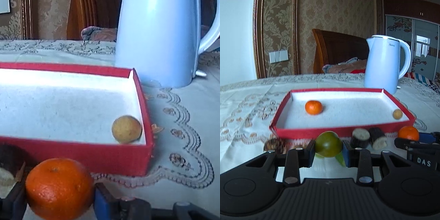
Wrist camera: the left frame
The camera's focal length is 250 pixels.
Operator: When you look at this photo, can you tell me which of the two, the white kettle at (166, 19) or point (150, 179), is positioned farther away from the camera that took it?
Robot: white kettle at (166, 19)
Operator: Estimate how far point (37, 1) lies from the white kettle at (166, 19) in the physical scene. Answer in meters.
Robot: 0.957
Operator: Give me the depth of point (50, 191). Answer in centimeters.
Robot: 11.9
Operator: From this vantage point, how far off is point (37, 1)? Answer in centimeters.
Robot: 114.1
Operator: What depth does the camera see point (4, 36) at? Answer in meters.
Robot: 1.041
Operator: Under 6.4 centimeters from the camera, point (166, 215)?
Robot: No
